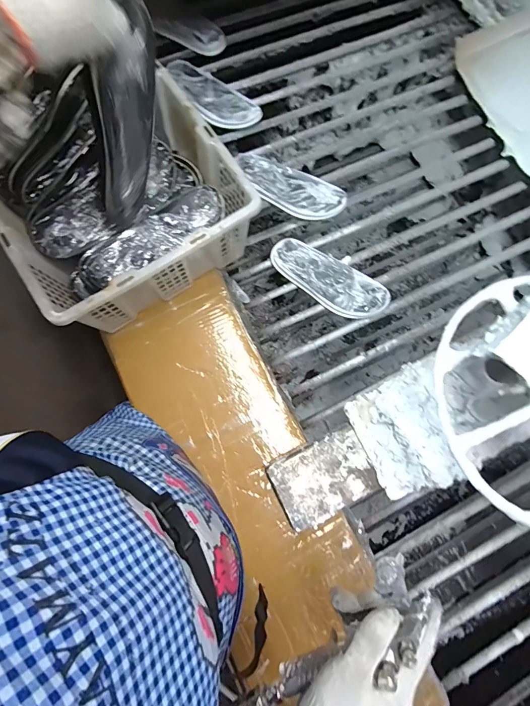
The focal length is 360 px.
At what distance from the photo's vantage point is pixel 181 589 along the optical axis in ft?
0.892

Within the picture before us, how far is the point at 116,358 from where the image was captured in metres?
0.638

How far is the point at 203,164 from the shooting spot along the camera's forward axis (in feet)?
2.015

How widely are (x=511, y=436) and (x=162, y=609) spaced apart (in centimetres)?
58.7

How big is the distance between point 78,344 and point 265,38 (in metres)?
1.112

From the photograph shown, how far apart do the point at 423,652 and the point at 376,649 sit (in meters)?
0.047

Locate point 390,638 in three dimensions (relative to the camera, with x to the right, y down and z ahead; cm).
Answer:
(11.4, 26.1, 32.7)

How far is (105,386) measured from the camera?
4.128 feet

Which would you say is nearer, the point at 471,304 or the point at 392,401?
the point at 471,304

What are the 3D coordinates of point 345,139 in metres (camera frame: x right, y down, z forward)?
(0.256, -0.681, 1.141)

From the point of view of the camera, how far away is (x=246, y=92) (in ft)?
2.958

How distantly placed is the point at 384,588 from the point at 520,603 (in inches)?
29.78

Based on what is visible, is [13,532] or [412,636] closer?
[13,532]

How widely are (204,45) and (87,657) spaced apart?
1.128 metres

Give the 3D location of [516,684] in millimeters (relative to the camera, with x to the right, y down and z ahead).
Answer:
(405, 534, 576)

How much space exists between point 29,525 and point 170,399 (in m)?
0.425

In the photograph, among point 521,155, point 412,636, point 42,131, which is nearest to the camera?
point 412,636

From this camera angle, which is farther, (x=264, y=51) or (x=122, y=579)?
(x=264, y=51)

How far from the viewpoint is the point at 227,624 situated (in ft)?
1.154

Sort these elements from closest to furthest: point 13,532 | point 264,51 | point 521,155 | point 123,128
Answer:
point 13,532, point 123,128, point 521,155, point 264,51

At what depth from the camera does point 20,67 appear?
0.860 feet

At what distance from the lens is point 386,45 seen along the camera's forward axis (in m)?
0.949

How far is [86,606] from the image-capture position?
0.647 feet
